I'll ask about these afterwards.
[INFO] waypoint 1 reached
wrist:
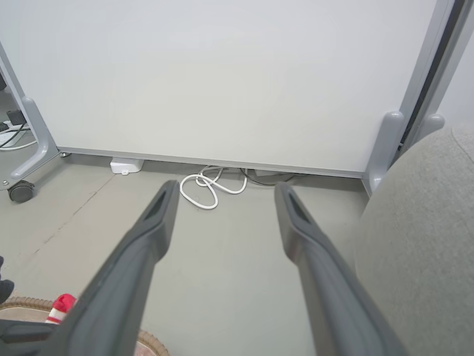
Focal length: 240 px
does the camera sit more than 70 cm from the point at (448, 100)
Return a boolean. false
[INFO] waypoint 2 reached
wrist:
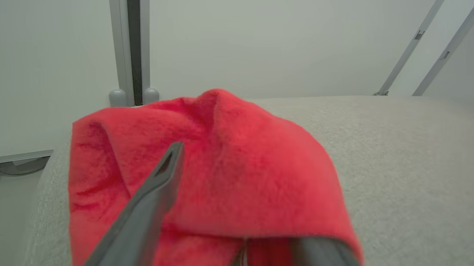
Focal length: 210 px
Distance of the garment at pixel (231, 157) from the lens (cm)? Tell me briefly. Roughly 8.8 cm.
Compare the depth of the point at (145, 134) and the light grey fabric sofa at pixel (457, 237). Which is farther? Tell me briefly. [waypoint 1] The point at (145, 134), by depth.
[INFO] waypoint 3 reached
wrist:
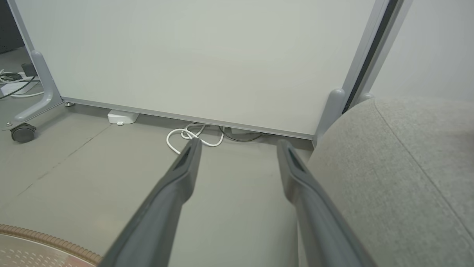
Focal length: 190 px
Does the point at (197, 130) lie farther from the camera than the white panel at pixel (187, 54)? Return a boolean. true
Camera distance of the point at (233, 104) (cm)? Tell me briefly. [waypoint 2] 10.0 cm, roughly.
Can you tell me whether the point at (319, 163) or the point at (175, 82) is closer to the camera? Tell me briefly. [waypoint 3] the point at (319, 163)
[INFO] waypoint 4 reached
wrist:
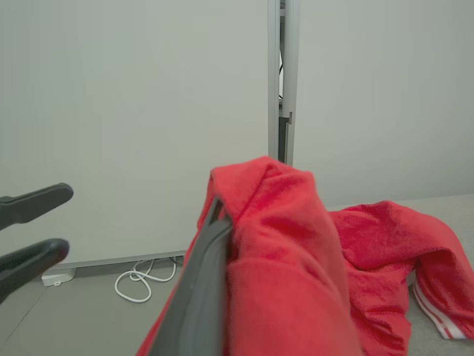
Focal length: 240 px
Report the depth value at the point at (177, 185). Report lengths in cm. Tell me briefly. 71.1 cm, roughly.
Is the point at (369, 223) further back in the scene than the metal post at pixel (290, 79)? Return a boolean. false
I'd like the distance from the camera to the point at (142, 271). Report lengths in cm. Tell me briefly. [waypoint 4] 82.7 cm from the camera.
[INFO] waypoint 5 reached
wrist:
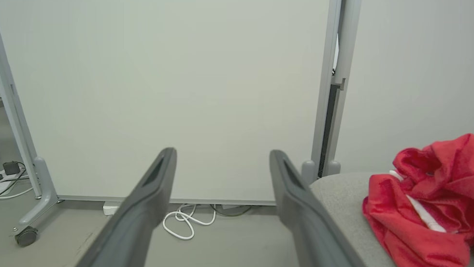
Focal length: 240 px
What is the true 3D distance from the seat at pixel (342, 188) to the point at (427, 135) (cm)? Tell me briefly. Looks like 49.4 cm.
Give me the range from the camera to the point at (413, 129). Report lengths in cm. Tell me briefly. Estimated at 73.0 cm.
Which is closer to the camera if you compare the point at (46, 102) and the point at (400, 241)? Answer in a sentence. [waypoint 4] The nearer one is the point at (400, 241).
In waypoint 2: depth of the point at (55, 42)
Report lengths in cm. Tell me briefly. Around 38.6 cm.
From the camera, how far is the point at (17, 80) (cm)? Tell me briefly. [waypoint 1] Close to 63.3 cm.
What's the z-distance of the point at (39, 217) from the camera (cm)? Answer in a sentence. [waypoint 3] It's roughly 41.3 cm from the lens.
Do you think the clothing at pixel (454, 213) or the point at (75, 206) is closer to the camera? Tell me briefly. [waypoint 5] Should be the clothing at pixel (454, 213).
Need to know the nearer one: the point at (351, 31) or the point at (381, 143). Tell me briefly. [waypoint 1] the point at (351, 31)
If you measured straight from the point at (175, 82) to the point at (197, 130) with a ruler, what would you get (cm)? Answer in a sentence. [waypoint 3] My estimate is 19.8 cm.
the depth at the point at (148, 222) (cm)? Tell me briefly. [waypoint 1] 8.0 cm, roughly.
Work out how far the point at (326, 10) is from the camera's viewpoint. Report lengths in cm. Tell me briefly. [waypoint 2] 62.9 cm.
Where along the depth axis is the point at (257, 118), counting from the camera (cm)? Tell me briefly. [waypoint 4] 66.3 cm from the camera.
